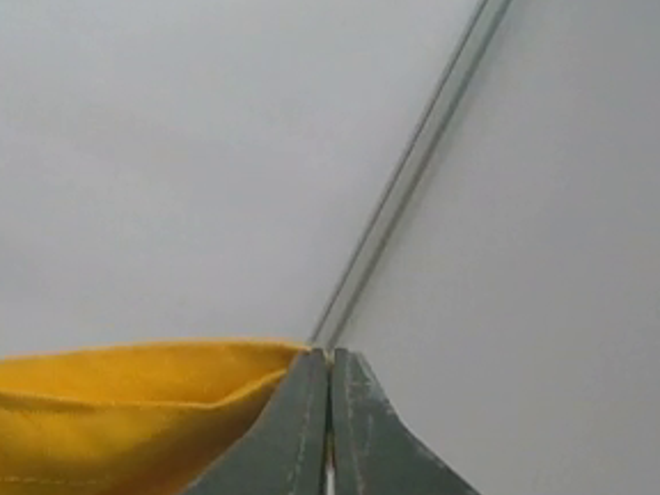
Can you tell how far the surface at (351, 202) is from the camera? 0.988 m.
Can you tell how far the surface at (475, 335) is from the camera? 0.823 m.
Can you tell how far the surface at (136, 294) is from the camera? 0.929 m.
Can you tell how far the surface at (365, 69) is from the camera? 0.944 m.
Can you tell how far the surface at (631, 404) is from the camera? 0.665 m.
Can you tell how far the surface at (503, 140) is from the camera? 0.885 m.
